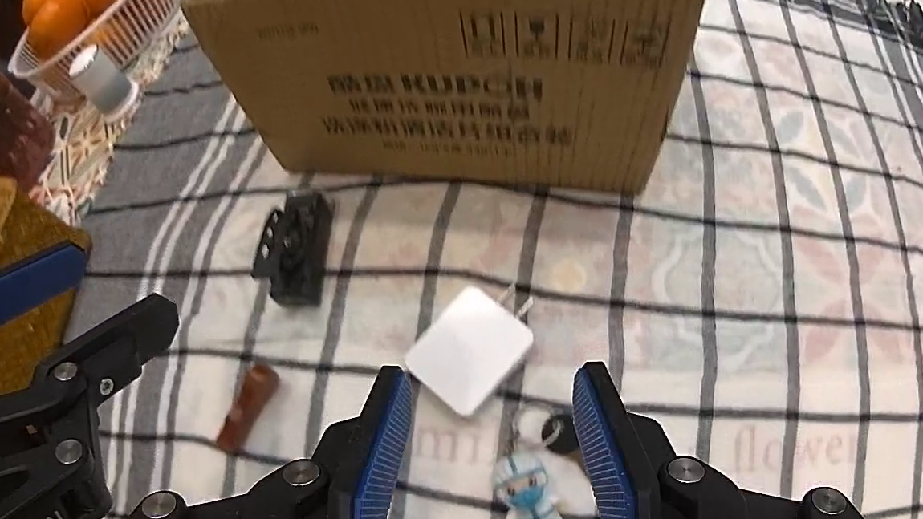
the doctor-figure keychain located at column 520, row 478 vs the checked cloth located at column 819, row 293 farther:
The checked cloth.
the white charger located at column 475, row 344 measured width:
5 centimeters.
